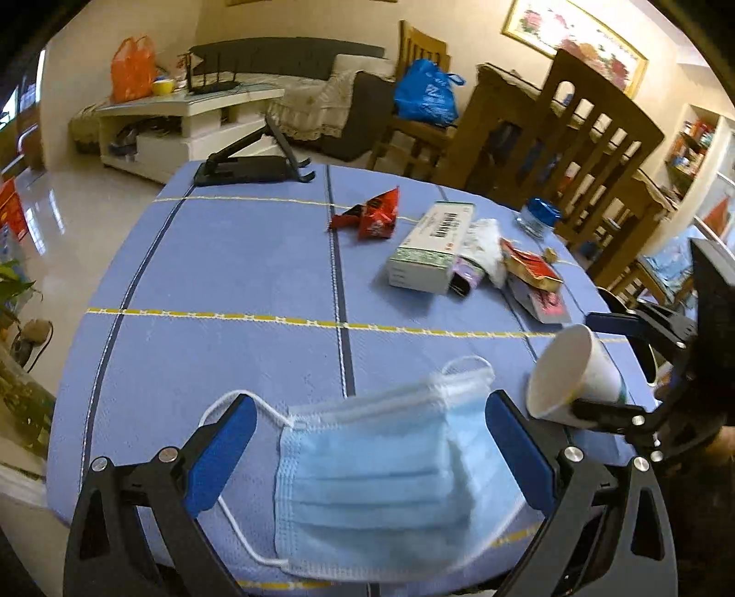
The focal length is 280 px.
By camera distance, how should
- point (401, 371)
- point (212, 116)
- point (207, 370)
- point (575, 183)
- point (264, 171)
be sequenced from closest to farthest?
point (207, 370) → point (401, 371) → point (264, 171) → point (575, 183) → point (212, 116)

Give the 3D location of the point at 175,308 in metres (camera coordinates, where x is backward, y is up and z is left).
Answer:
(-0.158, 0.006, 0.131)

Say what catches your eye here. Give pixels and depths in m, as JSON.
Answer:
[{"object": "blue tablecloth", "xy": [229, 256], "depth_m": 0.199}, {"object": "blue face mask", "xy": [391, 487], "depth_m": 0.117}]

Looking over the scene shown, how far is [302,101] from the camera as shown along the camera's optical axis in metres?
1.22

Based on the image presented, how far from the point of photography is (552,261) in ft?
1.14

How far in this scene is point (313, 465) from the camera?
124mm

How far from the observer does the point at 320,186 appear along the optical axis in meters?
0.30

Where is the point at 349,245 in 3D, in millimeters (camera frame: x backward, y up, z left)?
(-241, 62, 17)

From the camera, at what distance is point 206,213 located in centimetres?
22.6

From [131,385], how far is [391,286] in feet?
0.65

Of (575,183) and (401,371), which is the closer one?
(401,371)

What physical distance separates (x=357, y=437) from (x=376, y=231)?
0.579ft

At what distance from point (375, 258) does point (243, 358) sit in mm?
138

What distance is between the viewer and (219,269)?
0.619 feet

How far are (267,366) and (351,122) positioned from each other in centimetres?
158.2

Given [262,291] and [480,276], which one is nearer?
[262,291]

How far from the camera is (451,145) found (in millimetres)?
738

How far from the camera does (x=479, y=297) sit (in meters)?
0.24
